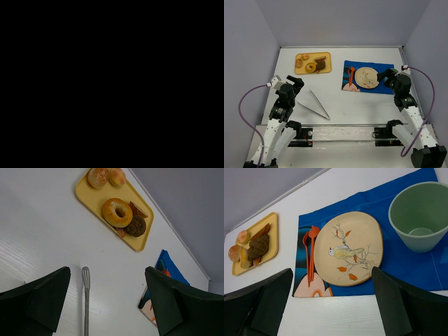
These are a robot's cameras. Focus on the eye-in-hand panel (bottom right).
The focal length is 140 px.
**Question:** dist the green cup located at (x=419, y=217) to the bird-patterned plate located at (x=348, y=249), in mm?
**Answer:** approximately 179 millimetres

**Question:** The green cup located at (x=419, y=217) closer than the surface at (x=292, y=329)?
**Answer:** yes

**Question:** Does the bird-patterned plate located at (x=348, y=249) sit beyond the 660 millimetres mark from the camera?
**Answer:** no

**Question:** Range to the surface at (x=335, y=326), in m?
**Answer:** approximately 0.34 metres

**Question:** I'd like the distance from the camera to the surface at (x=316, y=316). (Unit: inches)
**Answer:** approximately 15 inches

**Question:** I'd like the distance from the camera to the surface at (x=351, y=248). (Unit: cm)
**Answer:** approximately 37 centimetres

